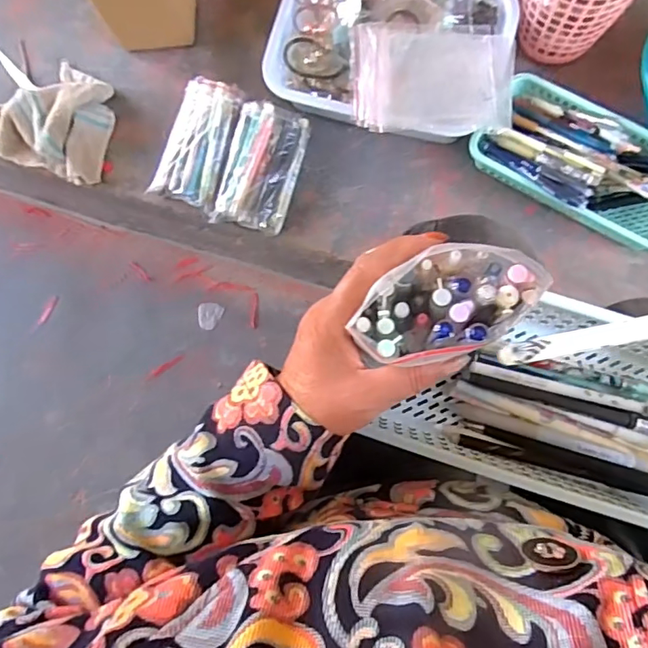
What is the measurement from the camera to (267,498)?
0.30 meters

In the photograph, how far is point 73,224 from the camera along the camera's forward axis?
3.055ft

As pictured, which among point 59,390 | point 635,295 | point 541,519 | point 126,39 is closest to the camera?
point 541,519

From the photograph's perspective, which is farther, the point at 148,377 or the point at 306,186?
the point at 148,377

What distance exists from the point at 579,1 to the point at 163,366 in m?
0.75

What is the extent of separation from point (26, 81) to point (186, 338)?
433 millimetres

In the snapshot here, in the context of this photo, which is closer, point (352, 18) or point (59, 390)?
point (352, 18)

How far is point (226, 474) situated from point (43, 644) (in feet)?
0.38

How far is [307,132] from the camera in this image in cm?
71.4

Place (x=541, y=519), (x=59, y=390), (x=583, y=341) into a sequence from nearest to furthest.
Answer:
1. (x=583, y=341)
2. (x=541, y=519)
3. (x=59, y=390)

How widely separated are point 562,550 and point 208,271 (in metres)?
0.78

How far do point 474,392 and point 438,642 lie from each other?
0.22m

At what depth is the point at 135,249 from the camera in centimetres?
91.5

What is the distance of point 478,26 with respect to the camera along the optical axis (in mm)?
669

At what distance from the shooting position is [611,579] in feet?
0.65

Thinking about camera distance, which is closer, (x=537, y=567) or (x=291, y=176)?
(x=537, y=567)

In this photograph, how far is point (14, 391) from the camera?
86.6cm

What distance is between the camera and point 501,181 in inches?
27.37

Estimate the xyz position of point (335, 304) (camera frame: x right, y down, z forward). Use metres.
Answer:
(0.006, -0.010, 0.278)

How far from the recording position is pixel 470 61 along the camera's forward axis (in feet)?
2.10

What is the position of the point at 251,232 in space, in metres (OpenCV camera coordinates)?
(-0.100, -0.125, 0.727)

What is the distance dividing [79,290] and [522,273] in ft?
2.79

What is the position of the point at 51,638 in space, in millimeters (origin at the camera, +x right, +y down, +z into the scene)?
(-111, 128, 205)
